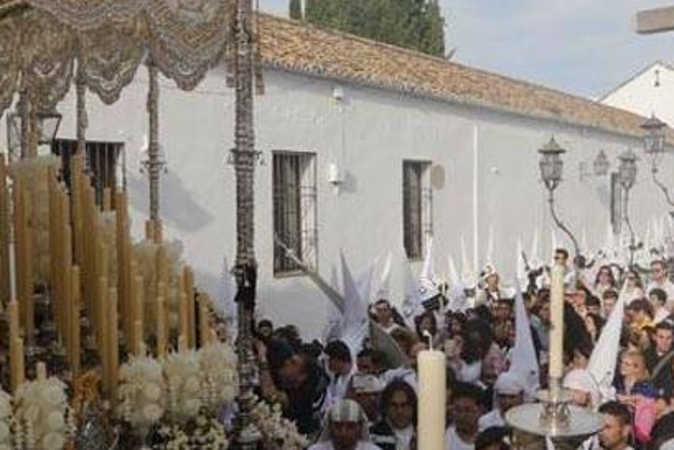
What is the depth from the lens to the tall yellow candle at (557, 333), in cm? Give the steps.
Edge pixels: (556, 260), (555, 392)
Physical span across the view ≈ 32.2 cm
Span in the image = √((556 - 555)² + (392 - 260)²) = 132 px
Focal length ≈ 900 px
Distance = focal length × physical span / span in the image = 900 × 32.2 / 132 = 219.5 cm
